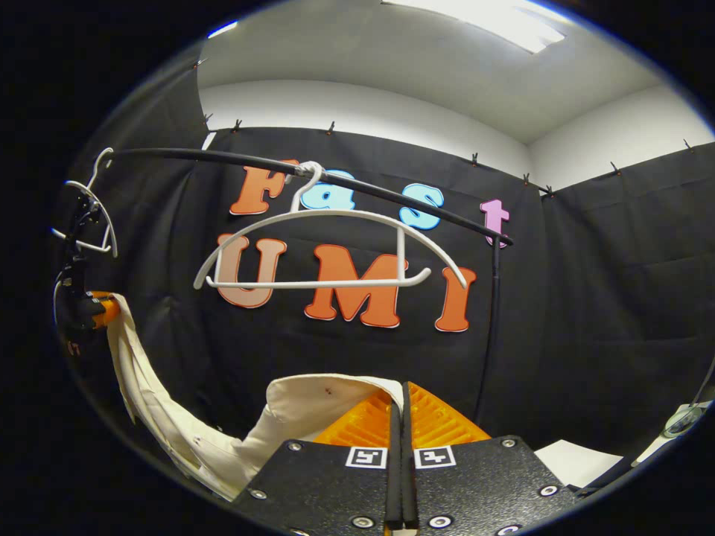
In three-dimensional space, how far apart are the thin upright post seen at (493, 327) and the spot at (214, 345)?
Approx. 1.009 metres.
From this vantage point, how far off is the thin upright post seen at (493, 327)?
Approx. 0.466 metres.
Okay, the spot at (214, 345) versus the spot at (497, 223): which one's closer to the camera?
The spot at (214, 345).
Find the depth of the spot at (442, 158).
Approx. 1.085 metres.
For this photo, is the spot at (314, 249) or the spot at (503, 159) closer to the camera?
The spot at (314, 249).
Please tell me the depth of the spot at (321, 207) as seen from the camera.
Approx. 0.957 metres.
